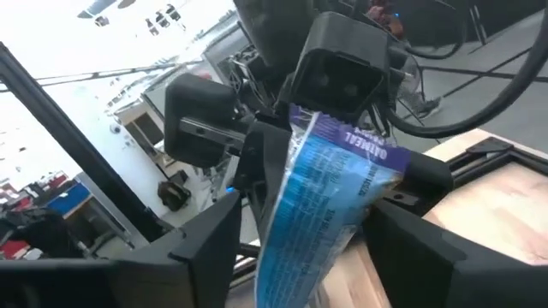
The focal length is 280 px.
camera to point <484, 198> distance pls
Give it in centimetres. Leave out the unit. 51.8
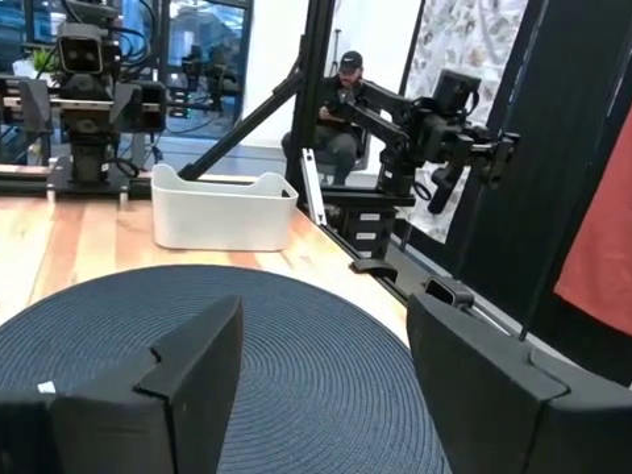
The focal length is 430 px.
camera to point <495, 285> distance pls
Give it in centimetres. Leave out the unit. 241.3
